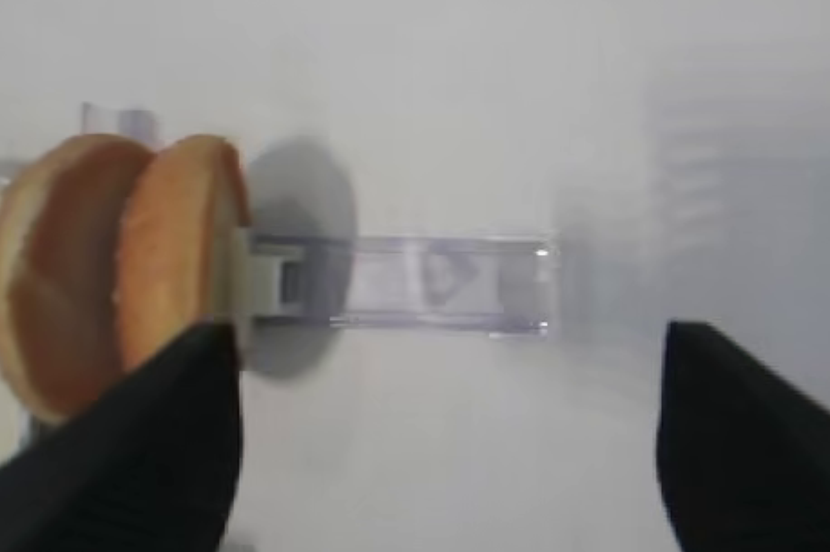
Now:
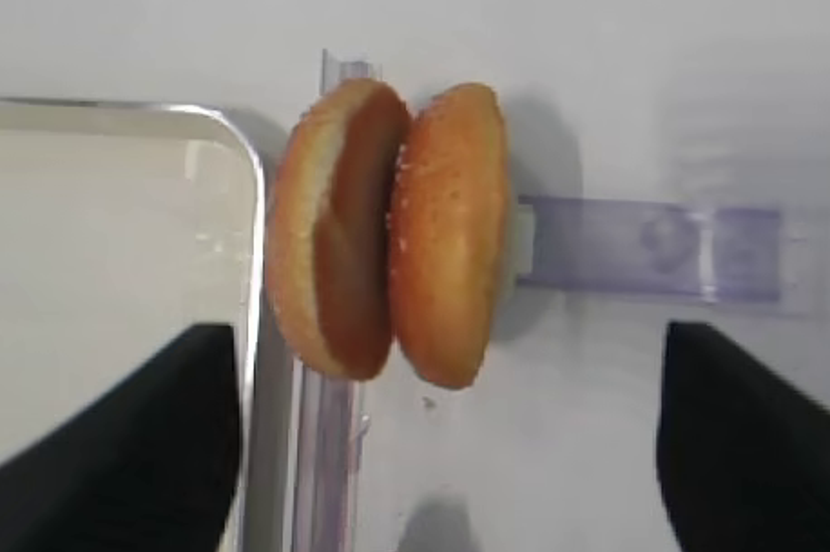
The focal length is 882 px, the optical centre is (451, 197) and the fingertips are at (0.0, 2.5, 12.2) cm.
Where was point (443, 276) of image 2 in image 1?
[145, 325]
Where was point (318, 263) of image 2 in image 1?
[18, 320]
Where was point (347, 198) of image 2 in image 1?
[57, 254]
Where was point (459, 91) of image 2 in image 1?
[181, 144]
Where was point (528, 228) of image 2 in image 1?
[269, 271]
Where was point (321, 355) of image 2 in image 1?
[39, 409]
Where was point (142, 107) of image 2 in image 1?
out of view
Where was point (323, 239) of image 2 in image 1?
[25, 297]
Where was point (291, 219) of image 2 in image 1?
out of view
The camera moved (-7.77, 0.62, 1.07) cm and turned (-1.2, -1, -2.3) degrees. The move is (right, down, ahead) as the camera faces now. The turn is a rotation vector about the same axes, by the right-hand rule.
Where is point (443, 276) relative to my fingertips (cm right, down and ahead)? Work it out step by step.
Match in image 1: (145, 325)
Lens distortion: small
Corrected for the turn = (145, 325) rotated by (1.2, 1, 2.3) degrees = (158, 294)
Disparity in x = 158 - 443 = -285 px
Pixels from centre = 158 - 451 = -293 px
Depth = (focal length * move right - pixels from centre * move ahead) / disparity = (882 * (-7.77) - (-293) * 1.07) / (-285) = (-6853.14 - (-313.51)) / (-285) = -6539.63 / (-285) = 22.9 cm
Right of the camera = (x - centre x) * depth / focal length = (443 - 451) * 22.9 / 882 = -0.2 cm
Down from the camera = (y - centre y) * depth / focal length = (276 - 197) * 22.9 / 882 = 2.1 cm
From the fingertips = (right, down, depth) - fingertips = (-0.2, 2.1, 22.9) - (0.0, 2.5, 12.2) = (-0.2, -0.4, 10.7) cm
Is that point where the fingertips would close? no
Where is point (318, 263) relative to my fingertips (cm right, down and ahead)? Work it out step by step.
Match in image 1: (18, 320)
Lens distortion: small
Corrected for the turn = (18, 320) rotated by (1.2, 1, 2.3) degrees = (34, 283)
Disparity in x = 34 - 318 = -284 px
Pixels from centre = 34 - 451 = -417 px
Depth = (focal length * move right - pixels from centre * move ahead) / disparity = (882 * (-7.77) - (-417) * 1.07) / (-284) = (-6853.14 - (-446.19)) / (-284) = -6406.95 / (-284) = 22.6 cm
Right of the camera = (x - centre x) * depth / focal length = (318 - 451) * 22.6 / 882 = -3.4 cm
Down from the camera = (y - centre y) * depth / focal length = (263 - 197) * 22.6 / 882 = 1.7 cm
From the fingertips = (right, down, depth) - fingertips = (-3.4, 1.7, 22.6) - (0.0, 2.5, 12.2) = (-3.4, -0.8, 10.4) cm
Is that point where the fingertips would close? no
